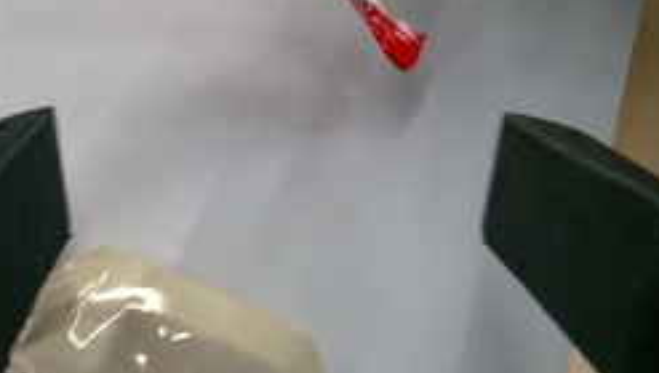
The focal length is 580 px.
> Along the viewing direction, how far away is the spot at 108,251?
13.5 cm
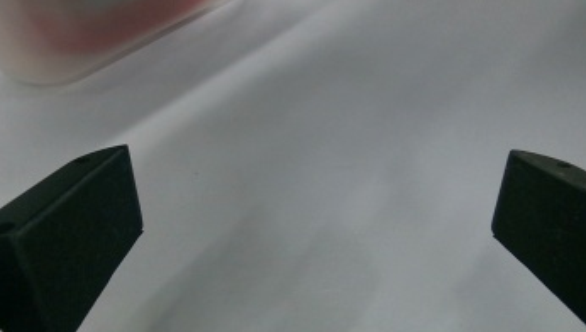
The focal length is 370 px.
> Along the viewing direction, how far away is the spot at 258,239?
13.0 cm
